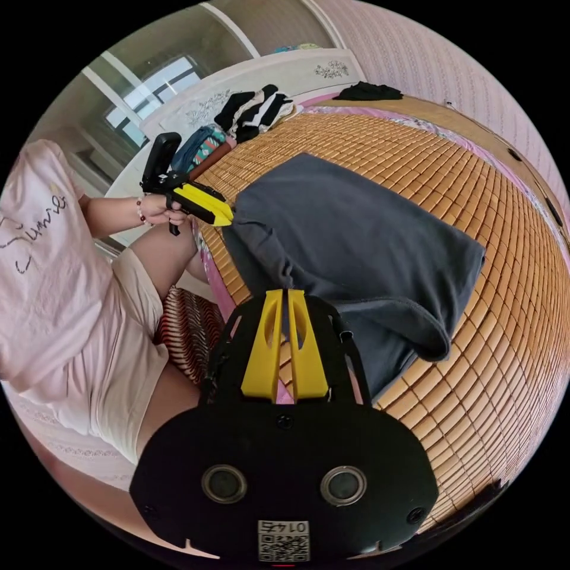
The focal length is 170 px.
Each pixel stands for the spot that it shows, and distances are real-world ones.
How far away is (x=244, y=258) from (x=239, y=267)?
19 millimetres

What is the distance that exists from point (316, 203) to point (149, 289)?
469mm

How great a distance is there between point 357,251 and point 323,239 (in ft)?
0.201

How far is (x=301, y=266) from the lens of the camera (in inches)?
10.03

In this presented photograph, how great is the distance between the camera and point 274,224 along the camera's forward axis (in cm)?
31.3

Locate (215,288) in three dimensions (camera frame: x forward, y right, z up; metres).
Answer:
(0.352, -0.157, 0.003)

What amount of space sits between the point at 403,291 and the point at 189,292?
568 mm

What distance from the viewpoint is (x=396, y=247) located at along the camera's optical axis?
209mm

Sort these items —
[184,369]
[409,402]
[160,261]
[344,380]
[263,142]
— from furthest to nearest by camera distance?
1. [263,142]
2. [160,261]
3. [184,369]
4. [409,402]
5. [344,380]

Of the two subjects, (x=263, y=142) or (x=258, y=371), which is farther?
(x=263, y=142)

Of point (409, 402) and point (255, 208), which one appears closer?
point (409, 402)

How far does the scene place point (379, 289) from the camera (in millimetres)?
200

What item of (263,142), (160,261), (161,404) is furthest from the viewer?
(263,142)

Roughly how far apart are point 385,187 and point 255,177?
1.227ft

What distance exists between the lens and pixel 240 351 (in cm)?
7.3

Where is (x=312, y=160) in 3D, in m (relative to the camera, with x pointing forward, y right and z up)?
(0.348, 0.070, 0.334)

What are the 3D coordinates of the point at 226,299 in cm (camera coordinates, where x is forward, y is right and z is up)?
(30.7, -11.3, -1.8)

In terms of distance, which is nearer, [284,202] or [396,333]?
[396,333]

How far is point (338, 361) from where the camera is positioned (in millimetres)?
68

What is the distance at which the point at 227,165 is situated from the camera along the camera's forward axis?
61.0 cm

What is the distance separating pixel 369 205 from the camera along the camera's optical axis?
258 millimetres

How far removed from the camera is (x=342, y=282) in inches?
8.80

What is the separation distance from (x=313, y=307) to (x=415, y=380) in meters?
0.180
